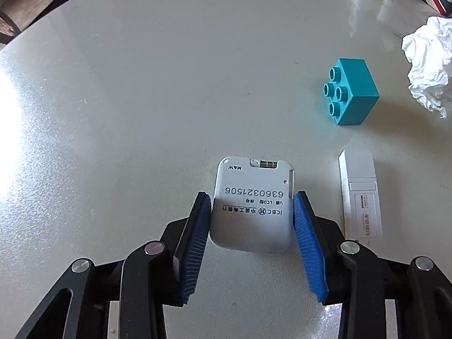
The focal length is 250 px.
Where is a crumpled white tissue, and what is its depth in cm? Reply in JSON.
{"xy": [443, 61], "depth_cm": 9.0}
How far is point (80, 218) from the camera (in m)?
0.125
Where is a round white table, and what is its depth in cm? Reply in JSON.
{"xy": [167, 65], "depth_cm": 18.3}
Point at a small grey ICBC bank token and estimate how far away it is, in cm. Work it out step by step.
Pixel: (253, 205)
Endpoints: (249, 252), (258, 159)
Apparent span = √((258 − 249)² + (252 − 159)²) = 93 px
Actual span ≈ 4.7 cm
Distance from the camera = focal length × actual span / apparent span = 250 × 4.7 / 93 = 12.6 cm
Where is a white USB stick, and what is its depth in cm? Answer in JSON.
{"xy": [360, 193], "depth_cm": 12.9}
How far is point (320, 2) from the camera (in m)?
0.234
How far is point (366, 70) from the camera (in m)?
0.143
